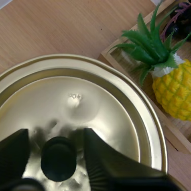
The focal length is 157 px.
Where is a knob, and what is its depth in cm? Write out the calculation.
Pixel: (58, 158)
Edges: (58, 136), (58, 181)
Apparent size = 181 − 136 = 45 px
Actual size ≈ 2.9 cm
Depth = focal length × actual size ÷ apparent size = 157 × 2.9 ÷ 45 = 10.1 cm
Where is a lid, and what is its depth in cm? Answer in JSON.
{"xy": [74, 101], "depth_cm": 13.6}
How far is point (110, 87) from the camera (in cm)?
13.7
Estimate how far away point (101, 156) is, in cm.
7.3
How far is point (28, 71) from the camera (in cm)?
13.5
